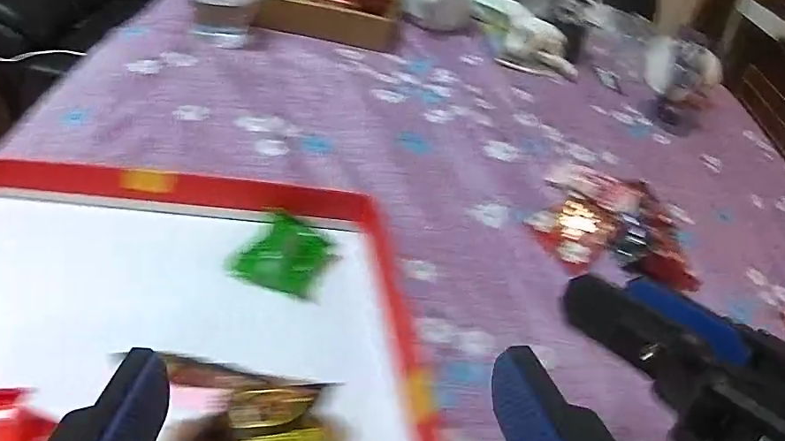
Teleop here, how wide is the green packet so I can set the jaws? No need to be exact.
Probably around 4 cm.
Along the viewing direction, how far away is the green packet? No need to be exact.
Its depth is about 29 cm.
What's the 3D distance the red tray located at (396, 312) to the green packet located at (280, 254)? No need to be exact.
Just about 7 cm.
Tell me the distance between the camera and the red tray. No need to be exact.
Roughly 27 cm.
